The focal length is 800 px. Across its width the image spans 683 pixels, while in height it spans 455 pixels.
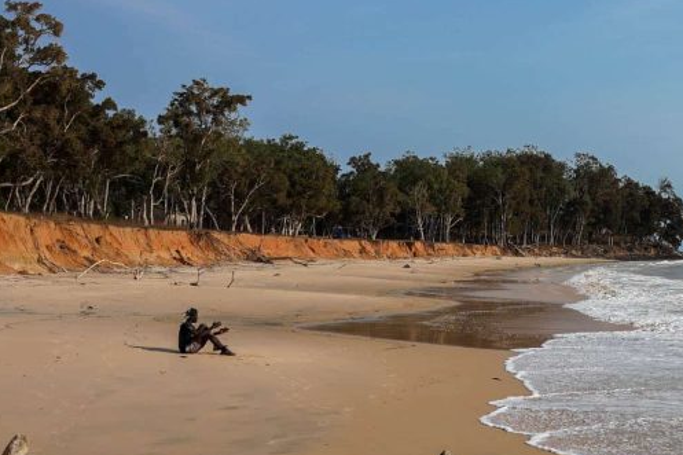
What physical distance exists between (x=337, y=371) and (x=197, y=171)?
142ft

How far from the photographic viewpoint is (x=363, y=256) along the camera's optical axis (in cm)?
6727

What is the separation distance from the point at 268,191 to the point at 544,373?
55.6m

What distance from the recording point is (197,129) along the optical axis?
171ft

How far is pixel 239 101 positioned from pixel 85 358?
42098 millimetres

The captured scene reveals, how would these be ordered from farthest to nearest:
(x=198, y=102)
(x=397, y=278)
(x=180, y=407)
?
(x=198, y=102), (x=397, y=278), (x=180, y=407)

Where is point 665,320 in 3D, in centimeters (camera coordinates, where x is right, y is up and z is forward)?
(776, -223, 1872)

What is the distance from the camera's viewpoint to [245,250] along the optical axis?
50.1m

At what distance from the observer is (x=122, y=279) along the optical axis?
2755cm

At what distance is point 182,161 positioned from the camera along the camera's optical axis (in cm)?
5357

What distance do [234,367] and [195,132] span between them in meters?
42.7

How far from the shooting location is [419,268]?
2066 inches

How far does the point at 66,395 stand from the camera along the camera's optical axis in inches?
341

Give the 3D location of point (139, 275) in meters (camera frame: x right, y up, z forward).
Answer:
(-7.17, -1.73, 28.95)

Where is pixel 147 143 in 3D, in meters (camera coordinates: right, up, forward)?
(-12.04, 5.20, 50.97)

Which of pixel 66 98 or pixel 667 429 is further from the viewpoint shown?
pixel 66 98

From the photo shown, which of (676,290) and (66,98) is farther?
(66,98)

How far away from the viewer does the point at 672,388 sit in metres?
9.76

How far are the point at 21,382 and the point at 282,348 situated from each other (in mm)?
4824

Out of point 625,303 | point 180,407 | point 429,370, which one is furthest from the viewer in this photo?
point 625,303

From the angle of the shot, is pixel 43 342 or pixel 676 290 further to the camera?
pixel 676 290

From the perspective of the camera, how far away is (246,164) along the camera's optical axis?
199 ft

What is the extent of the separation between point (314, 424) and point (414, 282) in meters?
29.4
